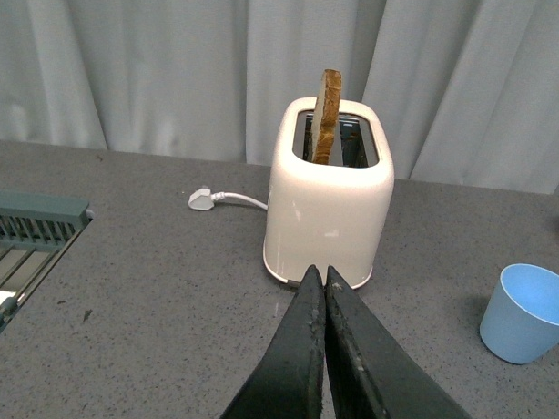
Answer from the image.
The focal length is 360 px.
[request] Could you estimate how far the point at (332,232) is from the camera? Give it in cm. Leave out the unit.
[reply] 37.7
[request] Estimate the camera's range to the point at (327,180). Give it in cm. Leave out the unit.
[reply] 34.8
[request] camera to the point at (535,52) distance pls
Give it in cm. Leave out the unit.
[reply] 52.7
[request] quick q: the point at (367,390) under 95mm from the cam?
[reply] yes
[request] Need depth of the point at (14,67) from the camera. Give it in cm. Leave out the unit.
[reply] 62.6
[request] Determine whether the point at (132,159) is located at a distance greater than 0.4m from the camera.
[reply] yes
